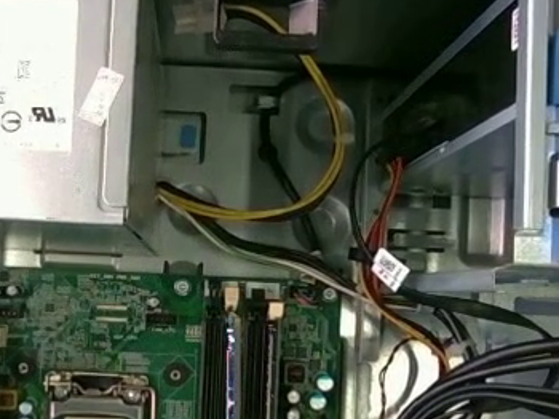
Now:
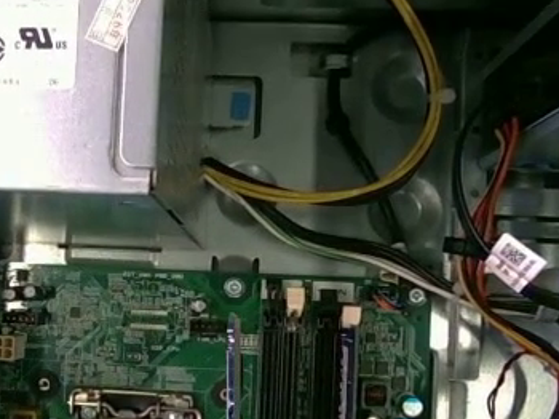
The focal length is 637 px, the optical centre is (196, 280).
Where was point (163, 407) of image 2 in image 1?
[124, 385]
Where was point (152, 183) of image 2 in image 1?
[125, 216]
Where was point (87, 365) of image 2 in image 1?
[59, 351]
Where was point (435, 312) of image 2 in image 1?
[344, 307]
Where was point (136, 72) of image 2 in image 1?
[114, 140]
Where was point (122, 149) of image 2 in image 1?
[104, 193]
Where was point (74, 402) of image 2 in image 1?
[49, 382]
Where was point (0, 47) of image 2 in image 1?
[18, 119]
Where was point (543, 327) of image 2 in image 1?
[424, 318]
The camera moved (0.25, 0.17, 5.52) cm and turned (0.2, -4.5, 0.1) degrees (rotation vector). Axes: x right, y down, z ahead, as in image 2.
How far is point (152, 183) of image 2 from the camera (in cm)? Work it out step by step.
In image 1: (125, 216)
Lens distortion: small
With the camera's turn undone = (125, 216) rotated by (-0.2, 4.5, -0.1) degrees = (175, 219)
Shift in y = 219 − 183 = 36 px
Pixels from centre = 219 − 280 = -61 px
Depth = (focal length × move down − pixels from centre × move ahead) ÷ shift = (637 × 0.17 − (-61) × 5.52) ÷ 36 = (108.29 − (-336.72)) ÷ 36 = 445.01 ÷ 36 = 12.4 cm
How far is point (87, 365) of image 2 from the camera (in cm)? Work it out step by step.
In image 1: (59, 351)
Lens distortion: small
With the camera's turn undone = (59, 351) rotated by (-0.2, 4.5, -0.1) degrees = (111, 352)
Shift in x = 111 − 87 = 24 px
Pixels from centre = 111 − 196 = -85 px
Depth = (focal length × move right − pixels from centre × move ahead) ÷ shift = (637 × 0.25 − (-85) × 5.52) ÷ 24 = (159.25 − (-469.2)) ÷ 24 = 628.45 ÷ 24 = 26.2 cm
